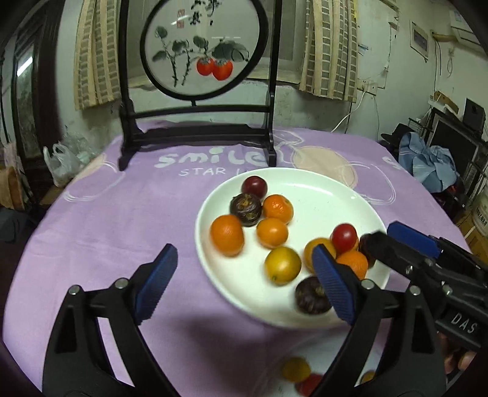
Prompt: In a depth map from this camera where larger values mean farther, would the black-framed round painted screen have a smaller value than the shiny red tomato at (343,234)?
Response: No.

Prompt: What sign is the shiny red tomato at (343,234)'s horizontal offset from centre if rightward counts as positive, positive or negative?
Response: Positive.

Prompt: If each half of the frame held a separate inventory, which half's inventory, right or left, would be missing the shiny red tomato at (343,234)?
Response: Left.

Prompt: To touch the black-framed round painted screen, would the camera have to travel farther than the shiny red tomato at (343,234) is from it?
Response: Yes.

